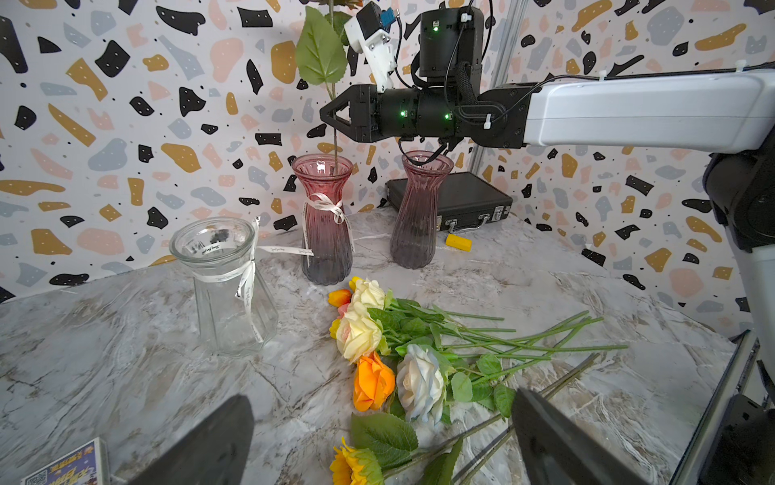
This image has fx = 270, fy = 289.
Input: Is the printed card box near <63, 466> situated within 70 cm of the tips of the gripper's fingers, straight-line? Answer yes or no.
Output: Yes.
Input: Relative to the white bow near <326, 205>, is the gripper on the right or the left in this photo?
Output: right
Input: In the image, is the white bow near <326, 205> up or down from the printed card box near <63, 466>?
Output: up
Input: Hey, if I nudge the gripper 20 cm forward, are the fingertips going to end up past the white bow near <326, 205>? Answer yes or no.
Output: No.
